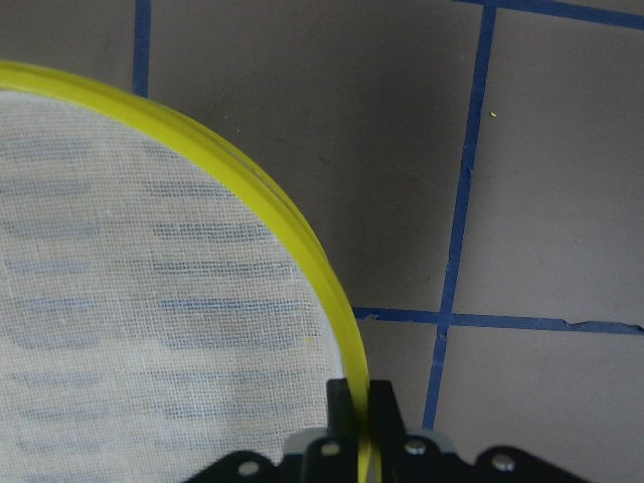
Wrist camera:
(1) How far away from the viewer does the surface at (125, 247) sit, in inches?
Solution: Looks like 6.2 inches.
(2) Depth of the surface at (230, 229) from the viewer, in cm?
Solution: Depth: 15.8 centimeters.
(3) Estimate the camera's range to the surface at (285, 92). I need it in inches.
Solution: Estimated at 12.9 inches.
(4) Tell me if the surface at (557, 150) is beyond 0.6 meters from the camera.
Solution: no
